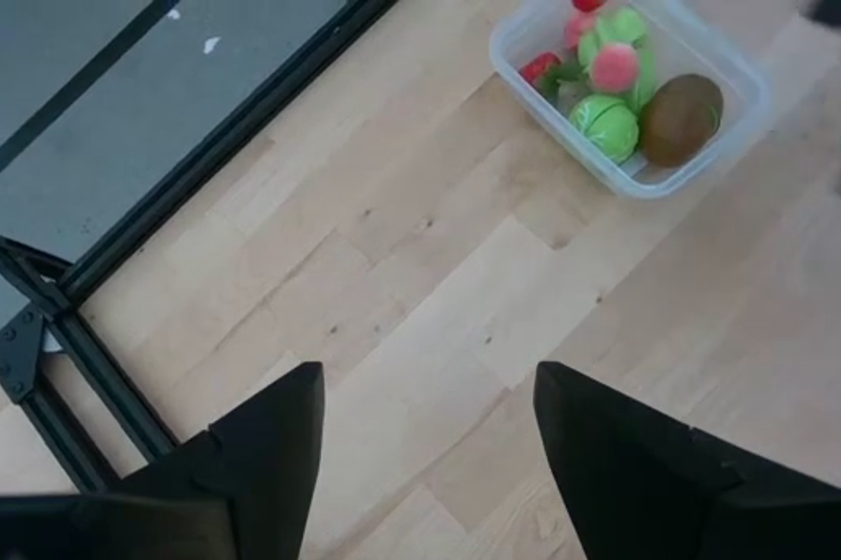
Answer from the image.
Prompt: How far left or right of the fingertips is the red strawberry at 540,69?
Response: right by 106 mm

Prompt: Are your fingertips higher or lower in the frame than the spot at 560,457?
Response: higher

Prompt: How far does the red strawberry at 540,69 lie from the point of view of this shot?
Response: 397 mm

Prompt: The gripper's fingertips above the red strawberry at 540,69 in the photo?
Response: no

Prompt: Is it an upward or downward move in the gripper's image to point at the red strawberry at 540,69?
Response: up

